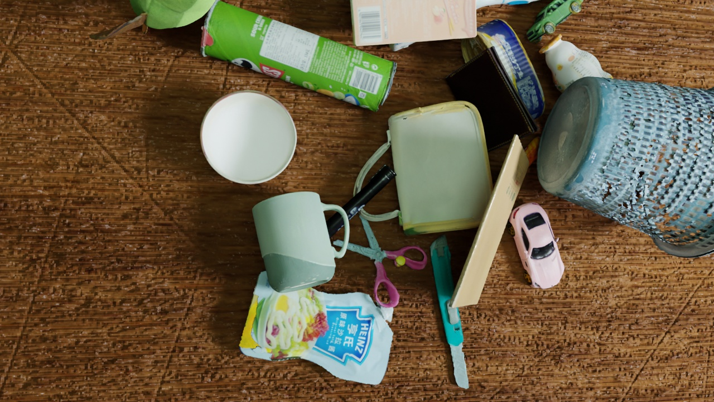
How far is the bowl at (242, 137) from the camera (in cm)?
63.7
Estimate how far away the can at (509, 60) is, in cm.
69.3
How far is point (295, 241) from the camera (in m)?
0.580
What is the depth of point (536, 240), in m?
0.690
